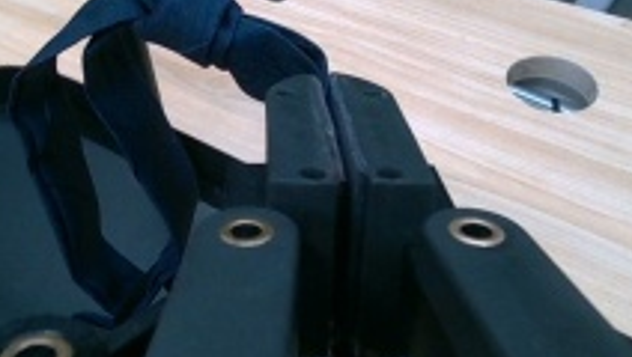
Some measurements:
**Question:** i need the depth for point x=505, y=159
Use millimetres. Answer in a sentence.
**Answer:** In camera coordinates, point x=505, y=159 has a depth of 338 millimetres.

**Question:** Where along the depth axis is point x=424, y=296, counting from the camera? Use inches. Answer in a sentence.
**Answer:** Looking through the camera, point x=424, y=296 is about 3.1 inches away.

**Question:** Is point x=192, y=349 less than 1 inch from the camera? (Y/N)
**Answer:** N.

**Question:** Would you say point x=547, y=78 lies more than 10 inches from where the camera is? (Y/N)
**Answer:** Y.

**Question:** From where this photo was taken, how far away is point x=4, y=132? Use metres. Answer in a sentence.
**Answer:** Relative to the camera, point x=4, y=132 sits at a depth of 0.352 metres.

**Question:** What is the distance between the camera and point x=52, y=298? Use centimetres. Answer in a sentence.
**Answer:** Looking through the camera, point x=52, y=298 is about 28.5 centimetres away.

